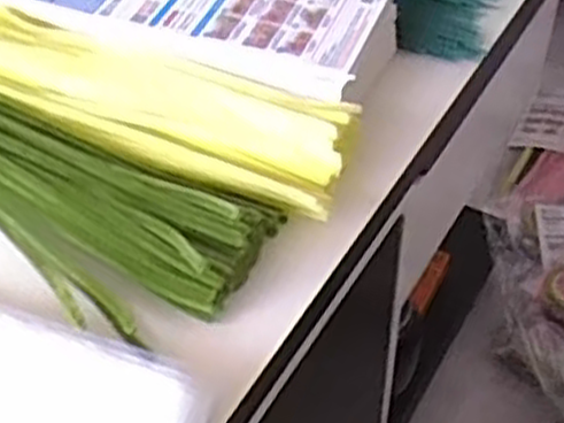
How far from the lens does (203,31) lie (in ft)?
2.15

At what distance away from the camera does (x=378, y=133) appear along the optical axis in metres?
0.62

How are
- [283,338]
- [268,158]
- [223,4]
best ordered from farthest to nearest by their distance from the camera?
1. [223,4]
2. [268,158]
3. [283,338]

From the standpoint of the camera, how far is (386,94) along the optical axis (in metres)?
0.64

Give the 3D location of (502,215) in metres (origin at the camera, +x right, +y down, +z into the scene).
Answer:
(0.296, 0.005, 1.227)

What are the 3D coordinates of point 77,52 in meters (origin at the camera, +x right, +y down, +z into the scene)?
(-0.143, -0.112, 0.653)

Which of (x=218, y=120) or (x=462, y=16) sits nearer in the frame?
(x=218, y=120)

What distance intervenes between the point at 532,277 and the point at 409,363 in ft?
0.84

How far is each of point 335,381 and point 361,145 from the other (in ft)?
1.44

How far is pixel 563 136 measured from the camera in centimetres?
143.1

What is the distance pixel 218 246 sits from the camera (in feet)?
1.72

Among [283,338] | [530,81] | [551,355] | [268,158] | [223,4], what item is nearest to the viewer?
[283,338]

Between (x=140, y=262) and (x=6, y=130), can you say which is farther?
(x=6, y=130)

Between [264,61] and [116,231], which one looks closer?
[116,231]

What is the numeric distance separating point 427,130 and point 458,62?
0.242 ft

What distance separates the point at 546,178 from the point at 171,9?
0.86m

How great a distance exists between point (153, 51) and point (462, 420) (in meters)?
0.67

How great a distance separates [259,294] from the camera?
1.765ft

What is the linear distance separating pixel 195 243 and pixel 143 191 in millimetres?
47

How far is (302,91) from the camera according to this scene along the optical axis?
24.30 inches

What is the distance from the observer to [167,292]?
1.715 feet

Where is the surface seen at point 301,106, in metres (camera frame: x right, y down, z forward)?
(0.013, -0.068, 0.597)

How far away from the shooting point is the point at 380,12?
668 mm
